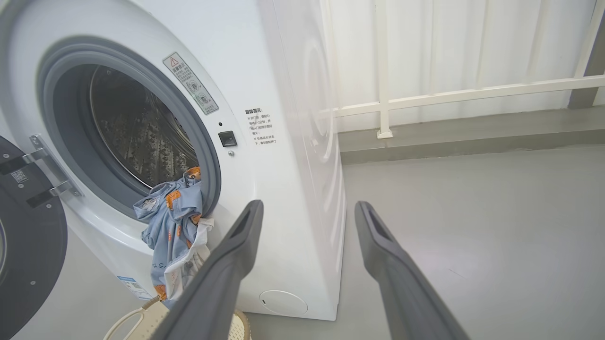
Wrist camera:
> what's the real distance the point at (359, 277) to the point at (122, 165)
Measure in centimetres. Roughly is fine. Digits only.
63
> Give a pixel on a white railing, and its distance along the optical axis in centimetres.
(449, 94), 95 cm
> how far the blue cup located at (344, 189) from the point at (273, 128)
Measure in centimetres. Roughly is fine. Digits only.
blue cup not found
